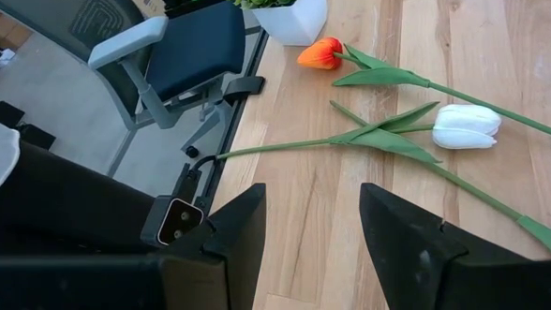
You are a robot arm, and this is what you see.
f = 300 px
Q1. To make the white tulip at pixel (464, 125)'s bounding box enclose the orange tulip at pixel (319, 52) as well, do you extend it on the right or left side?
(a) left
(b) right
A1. (a)

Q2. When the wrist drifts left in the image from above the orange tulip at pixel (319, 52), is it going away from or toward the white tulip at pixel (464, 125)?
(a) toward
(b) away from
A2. (b)

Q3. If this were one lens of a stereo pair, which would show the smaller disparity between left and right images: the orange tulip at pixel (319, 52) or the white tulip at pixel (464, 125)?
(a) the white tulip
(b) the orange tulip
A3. (b)

